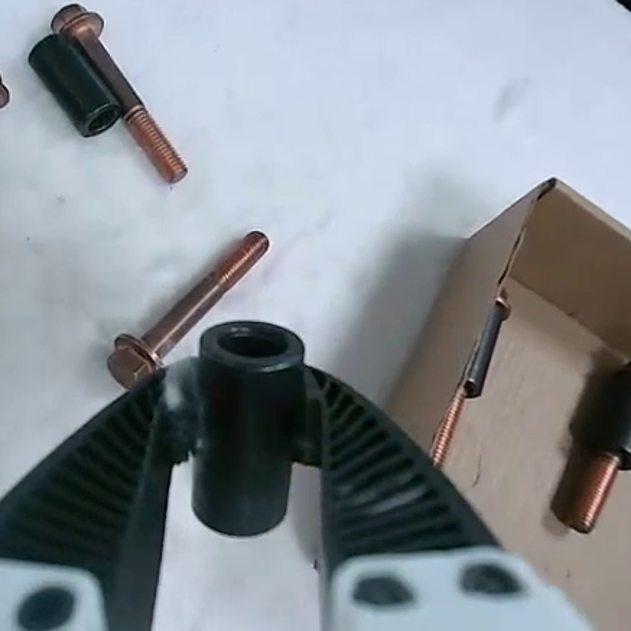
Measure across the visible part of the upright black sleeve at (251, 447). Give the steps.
Physical size ≈ 4.1 cm
Endpoints: (249, 536), (256, 323)
Apparent size = √((256 − 249)² + (536 − 323)²) = 213 px
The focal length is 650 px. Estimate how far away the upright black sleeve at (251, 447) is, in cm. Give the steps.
Depth = focal length × physical size / apparent size = 650 × 4.1 / 213 = 12.5 cm
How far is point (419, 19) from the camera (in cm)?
33.5
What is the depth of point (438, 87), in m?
0.319
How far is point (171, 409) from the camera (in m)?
0.116
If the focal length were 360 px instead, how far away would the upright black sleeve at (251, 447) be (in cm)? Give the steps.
Depth = focal length × physical size / apparent size = 360 × 4.1 / 213 = 6.9 cm
